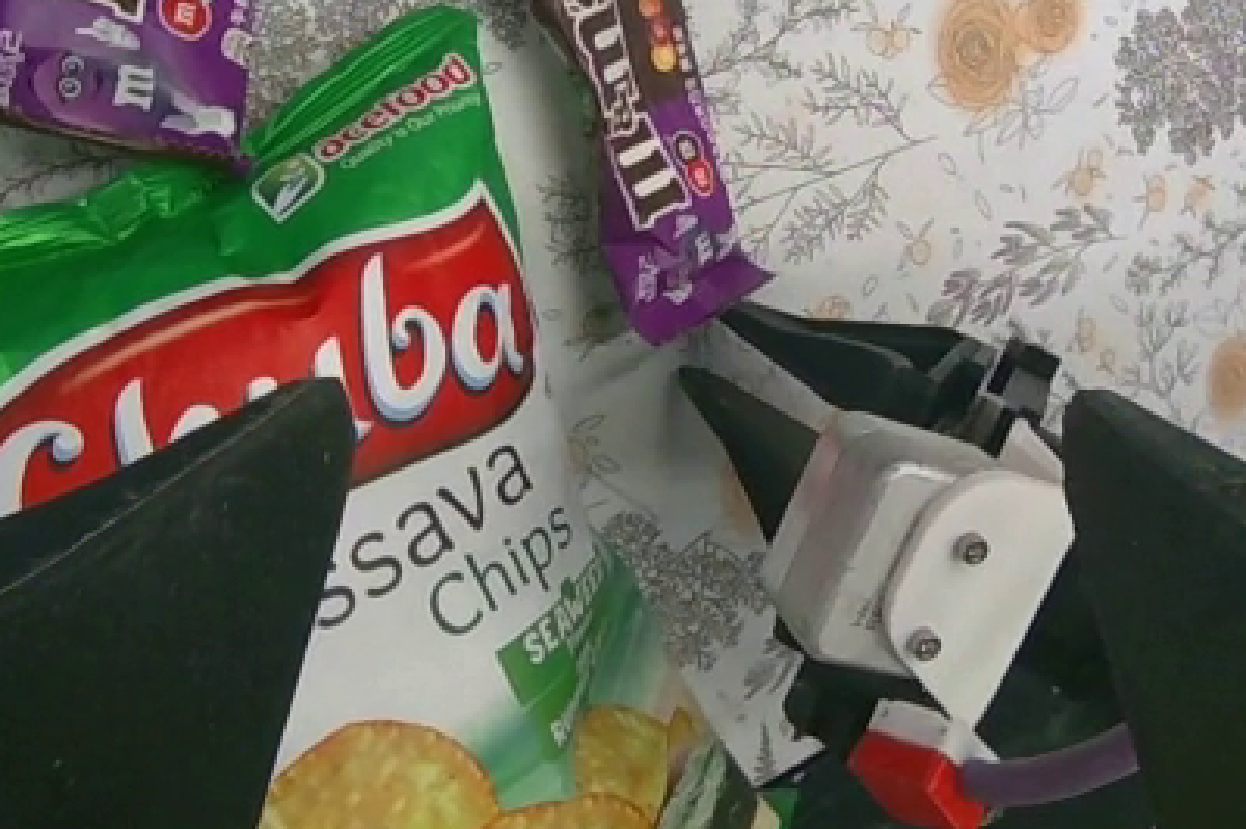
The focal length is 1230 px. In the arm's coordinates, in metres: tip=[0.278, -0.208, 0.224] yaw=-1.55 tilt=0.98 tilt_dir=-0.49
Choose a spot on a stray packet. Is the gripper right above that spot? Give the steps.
Stray packet: pixel (110, 20)
Going straight down, the gripper lands at: (348, 315)
Offset right in the image ≈ -0.038 m
Offset up in the image ≈ 0.062 m
Image right, in the arm's axes = (cos(yaw), sin(yaw)) = (cos(-1.55), sin(-1.55)) = (0.021, -1.000)
Image up, in the arm's axes = (-sin(yaw), cos(yaw)) = (1.000, 0.021)
Move = offset right × image right + offset up × image up = -0.038 × (0.021, -1.000) + 0.062 × (1.000, 0.021) = (0.061, 0.039) m
Target = tip + move = (0.278, -0.208) + (0.061, 0.039) = (0.339, -0.169) m
Distance to move = √(0.061² + 0.039²) = 0.072 m
Lined up (within 0.02 m)? 0.072 ≥ 0.02, so no
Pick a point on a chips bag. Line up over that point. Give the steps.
Chips bag: pixel (506, 811)
Going straight down, the gripper lands at: (348, 315)
Offset right in the image ≈ 0.028 m
Offset up in the image ≈ -0.111 m
Image right, in the arm's axes = (cos(yaw), sin(yaw)) = (cos(-1.55), sin(-1.55)) = (0.021, -1.000)
Image up, in the arm's axes = (-sin(yaw), cos(yaw)) = (1.000, 0.021)
Move = offset right × image right + offset up × image up = 0.028 × (0.021, -1.000) + (-0.111) × (1.000, 0.021) = (-0.110, -0.030) m
Target = tip + move = (0.278, -0.208) + (-0.110, -0.030) = (0.168, -0.238) m
Distance to move = √((-0.110)² + (-0.030)²) = 0.114 m
Already lined up (within 0.02 m)? 0.114 ≥ 0.02, so no
